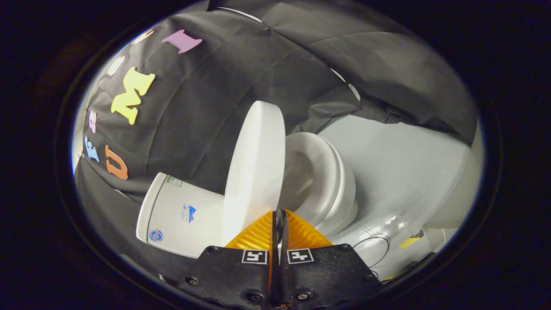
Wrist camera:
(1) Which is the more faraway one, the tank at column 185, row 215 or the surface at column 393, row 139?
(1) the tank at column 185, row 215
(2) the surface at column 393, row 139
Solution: (2)
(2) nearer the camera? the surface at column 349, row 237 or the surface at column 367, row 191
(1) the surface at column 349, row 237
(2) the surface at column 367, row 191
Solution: (1)
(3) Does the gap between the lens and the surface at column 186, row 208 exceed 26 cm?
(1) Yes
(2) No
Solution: (1)
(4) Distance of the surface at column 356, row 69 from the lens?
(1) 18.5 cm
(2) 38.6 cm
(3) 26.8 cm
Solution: (2)
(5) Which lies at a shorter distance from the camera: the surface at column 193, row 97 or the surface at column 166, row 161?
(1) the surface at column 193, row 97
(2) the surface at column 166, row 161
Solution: (1)
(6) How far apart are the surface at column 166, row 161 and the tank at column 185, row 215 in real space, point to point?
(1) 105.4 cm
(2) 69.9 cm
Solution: (2)
